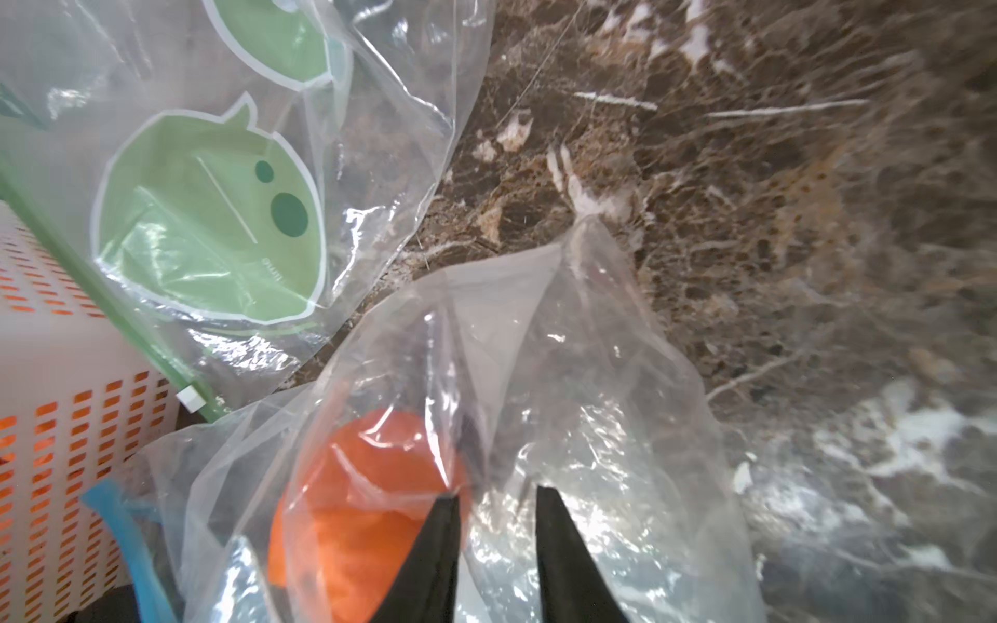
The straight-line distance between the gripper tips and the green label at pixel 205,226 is 168 millimetres.
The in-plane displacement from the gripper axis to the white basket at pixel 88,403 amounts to 227 millimetres left and 41 millimetres down.
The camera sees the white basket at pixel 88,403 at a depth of 192 millimetres.
